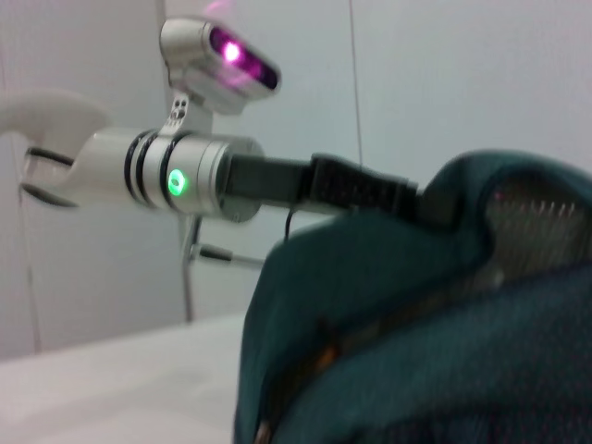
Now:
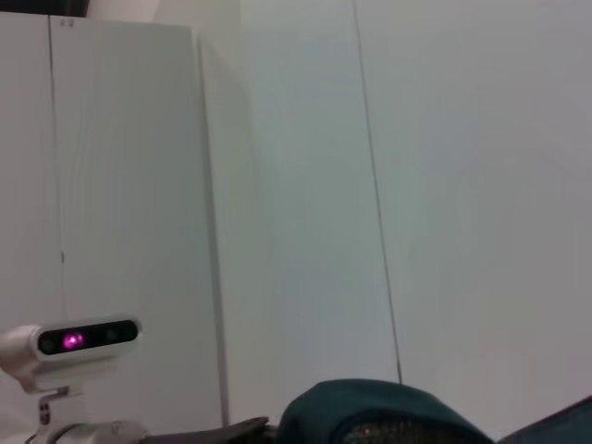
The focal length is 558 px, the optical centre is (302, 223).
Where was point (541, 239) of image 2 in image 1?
[514, 75]
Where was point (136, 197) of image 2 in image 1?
[80, 50]
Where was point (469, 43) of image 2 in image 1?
out of view
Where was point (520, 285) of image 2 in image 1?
[487, 125]
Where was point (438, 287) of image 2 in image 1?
[404, 134]
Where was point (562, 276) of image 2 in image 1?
[531, 112]
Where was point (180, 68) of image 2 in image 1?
out of view
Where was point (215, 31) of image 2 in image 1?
out of view
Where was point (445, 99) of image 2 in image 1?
out of view
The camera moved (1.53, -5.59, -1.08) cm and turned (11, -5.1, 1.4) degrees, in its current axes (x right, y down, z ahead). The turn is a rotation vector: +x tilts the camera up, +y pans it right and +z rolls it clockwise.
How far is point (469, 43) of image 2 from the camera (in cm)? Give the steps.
Same point in image 1: out of view, so can't triangulate
Depth ≈ 58.0 cm
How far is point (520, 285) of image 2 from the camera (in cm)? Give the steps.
Same point in image 1: (487, 125)
Lens distortion: small
Corrected for the turn = (487, 125) rotated by (-11, 5.1, -1.4) degrees = (539, 227)
Disparity in y = 227 - 285 = -58 px
Pixels from centre = 227 - 223 = 4 px
Depth = (focal length * move down - pixels from centre * move ahead) / disparity = (558 * (-5.59) - 4 * (-1.08)) / (-58) = (-3119.22 - (-4.32)) / (-58) = -3114.9 / (-58) = 53.7 cm
